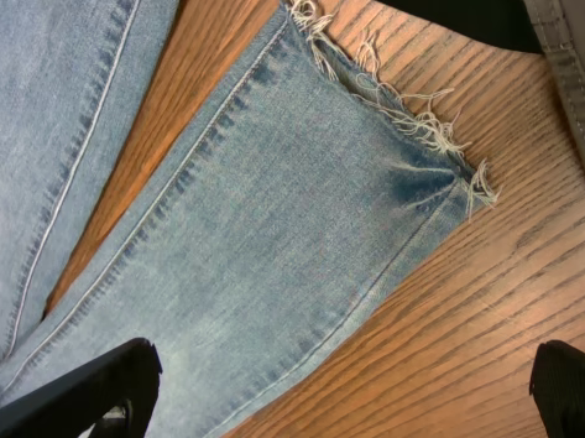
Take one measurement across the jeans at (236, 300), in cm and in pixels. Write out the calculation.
Actual span ≈ 16.5 cm
Endpoints: (128, 210), (316, 367)
Apparent span = sqrt((316 - 128)^2 + (367 - 210)^2) = 245 px
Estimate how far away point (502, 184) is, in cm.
18.4
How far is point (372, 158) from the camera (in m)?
0.20
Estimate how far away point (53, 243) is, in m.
0.31
